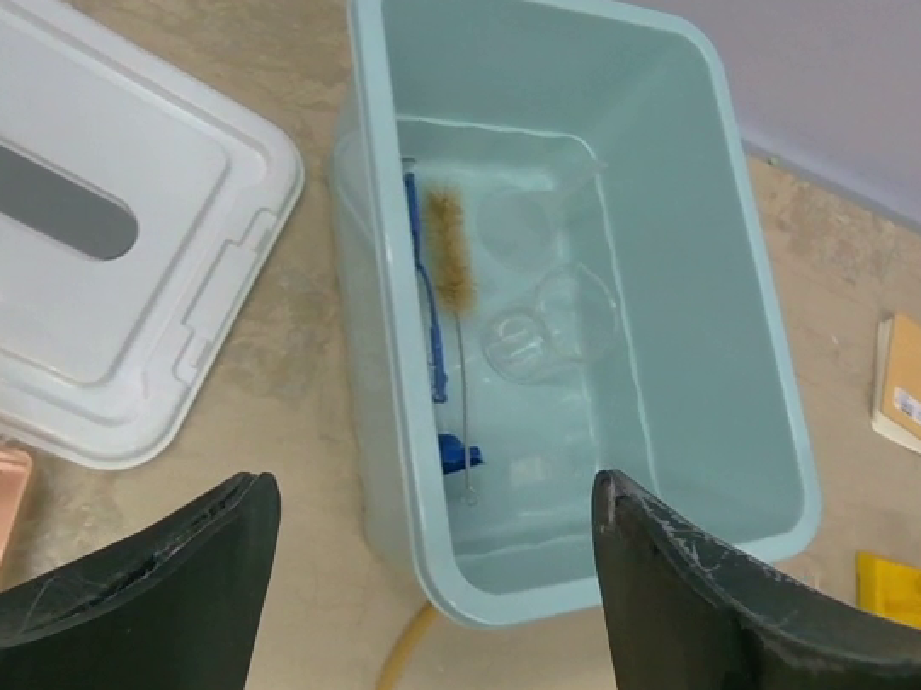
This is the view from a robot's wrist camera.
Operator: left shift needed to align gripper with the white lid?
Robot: yes
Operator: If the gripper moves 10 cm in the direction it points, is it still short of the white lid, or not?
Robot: yes
